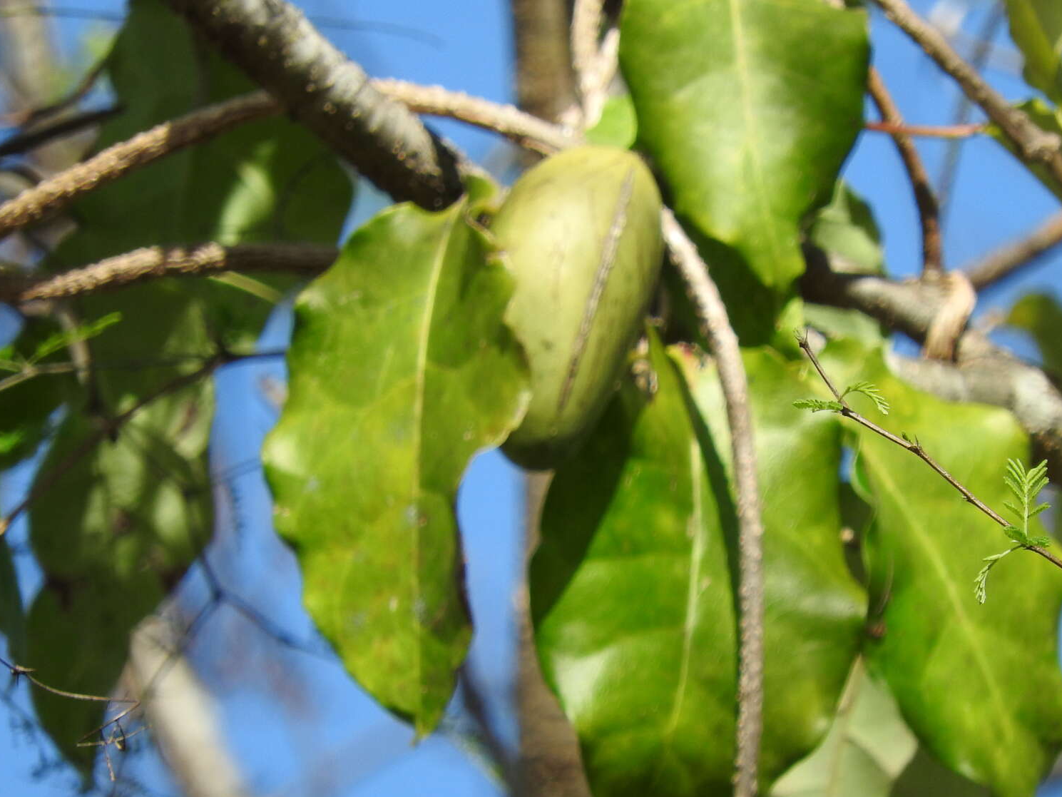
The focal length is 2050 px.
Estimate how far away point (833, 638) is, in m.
0.485
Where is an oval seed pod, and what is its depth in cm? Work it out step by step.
Location: (575, 288)
Edges: (549, 466), (596, 148)
Span in the image = √((596 - 549)² + (466 - 148)²) = 321 px
Real span ≈ 7.4 cm
Depth = focal length · real span / span in the image = 2050 · 7.4 / 321 = 47.3 cm
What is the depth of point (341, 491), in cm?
47.3
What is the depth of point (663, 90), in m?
0.510
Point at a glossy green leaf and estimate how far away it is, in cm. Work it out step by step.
Location: (394, 443)
Edges: (377, 697), (412, 206)
Span in the image = √((412 - 377)² + (697 - 206)²) = 492 px
Real span ≈ 11.4 cm
Depth = focal length · real span / span in the image = 2050 · 11.4 / 492 = 47.5 cm
